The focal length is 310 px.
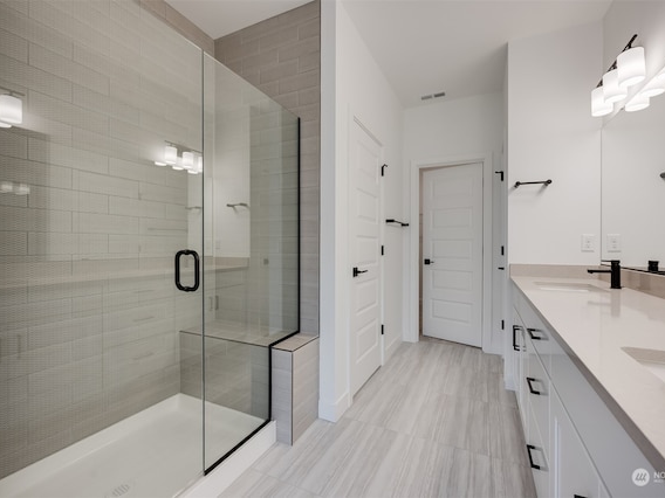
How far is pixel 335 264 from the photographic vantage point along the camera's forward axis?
6.69ft

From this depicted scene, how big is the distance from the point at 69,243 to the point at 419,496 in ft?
6.88

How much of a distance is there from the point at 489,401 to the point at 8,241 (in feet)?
9.59

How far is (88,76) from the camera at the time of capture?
5.49 feet

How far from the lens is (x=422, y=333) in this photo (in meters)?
3.98

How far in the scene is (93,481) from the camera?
1.54 metres

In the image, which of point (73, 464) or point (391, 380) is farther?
point (391, 380)

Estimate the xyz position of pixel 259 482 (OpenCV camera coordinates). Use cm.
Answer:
(-35, 114, 154)

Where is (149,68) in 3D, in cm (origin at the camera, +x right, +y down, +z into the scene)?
(-114, -113, 200)

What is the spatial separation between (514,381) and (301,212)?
2076 mm

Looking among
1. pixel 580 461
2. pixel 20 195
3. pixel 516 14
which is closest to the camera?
pixel 580 461

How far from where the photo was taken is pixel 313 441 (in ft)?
6.06

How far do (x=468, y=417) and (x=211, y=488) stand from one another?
1.57 m

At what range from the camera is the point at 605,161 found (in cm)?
206

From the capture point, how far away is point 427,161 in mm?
3550

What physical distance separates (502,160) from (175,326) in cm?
309

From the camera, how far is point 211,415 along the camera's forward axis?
1.73m

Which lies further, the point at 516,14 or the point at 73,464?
the point at 516,14

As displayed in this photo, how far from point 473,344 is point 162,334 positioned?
3072 mm

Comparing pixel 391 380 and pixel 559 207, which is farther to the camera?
pixel 391 380

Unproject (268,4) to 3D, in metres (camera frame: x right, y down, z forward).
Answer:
(-0.43, -1.69, 2.17)

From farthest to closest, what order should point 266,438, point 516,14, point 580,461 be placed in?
point 516,14 > point 266,438 > point 580,461

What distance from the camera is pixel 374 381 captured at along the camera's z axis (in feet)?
8.65
